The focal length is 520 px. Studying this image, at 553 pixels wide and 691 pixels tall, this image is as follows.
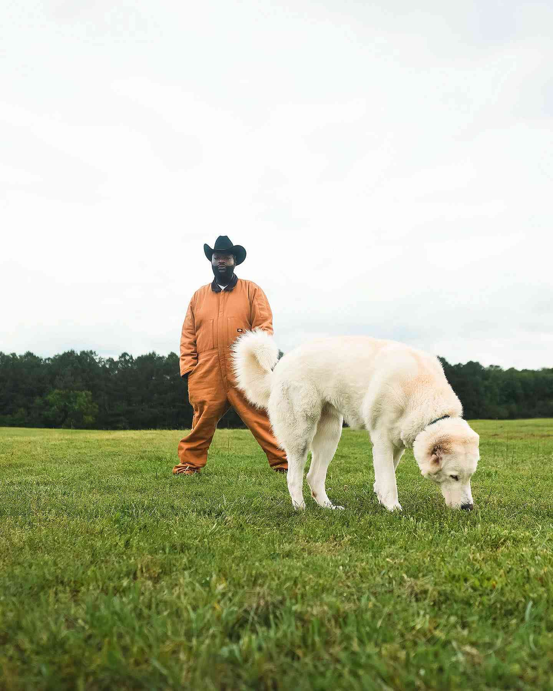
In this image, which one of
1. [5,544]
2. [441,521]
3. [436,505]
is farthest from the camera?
[436,505]

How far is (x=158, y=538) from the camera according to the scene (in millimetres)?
3846

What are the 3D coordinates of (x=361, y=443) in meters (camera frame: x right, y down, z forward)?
(2.56, 2.96, 15.77)

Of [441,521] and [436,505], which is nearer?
[441,521]

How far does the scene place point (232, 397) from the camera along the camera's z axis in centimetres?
857

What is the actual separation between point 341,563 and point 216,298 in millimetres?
6124

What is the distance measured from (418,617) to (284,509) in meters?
3.09

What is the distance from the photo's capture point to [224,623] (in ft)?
7.47

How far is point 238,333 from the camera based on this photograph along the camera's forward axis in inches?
338

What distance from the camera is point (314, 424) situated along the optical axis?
226 inches

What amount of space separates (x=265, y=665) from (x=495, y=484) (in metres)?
6.48

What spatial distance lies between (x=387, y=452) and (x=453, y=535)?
1.34 metres

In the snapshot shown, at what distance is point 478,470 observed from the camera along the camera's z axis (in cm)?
927

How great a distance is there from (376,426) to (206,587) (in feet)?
9.75

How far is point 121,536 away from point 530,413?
5887 centimetres

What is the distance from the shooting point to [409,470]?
31.7 feet

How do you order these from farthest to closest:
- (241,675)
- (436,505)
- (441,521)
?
(436,505) > (441,521) > (241,675)

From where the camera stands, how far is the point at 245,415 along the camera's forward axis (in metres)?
8.55

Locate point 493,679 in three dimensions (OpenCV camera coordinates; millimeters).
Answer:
(782, 1204, 1876)

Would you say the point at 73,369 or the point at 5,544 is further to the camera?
the point at 73,369

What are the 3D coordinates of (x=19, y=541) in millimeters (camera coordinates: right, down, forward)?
(-1841, 1404, 3725)

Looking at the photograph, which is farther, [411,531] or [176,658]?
[411,531]

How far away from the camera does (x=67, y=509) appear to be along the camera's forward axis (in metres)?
5.18
